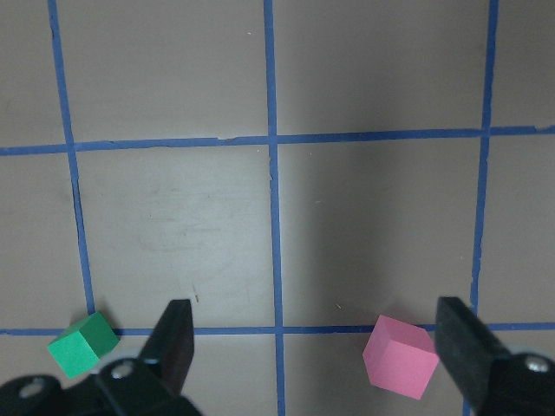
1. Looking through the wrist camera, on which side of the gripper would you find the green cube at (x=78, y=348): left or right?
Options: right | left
left
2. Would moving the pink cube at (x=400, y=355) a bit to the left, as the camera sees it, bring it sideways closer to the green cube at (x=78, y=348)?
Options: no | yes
yes
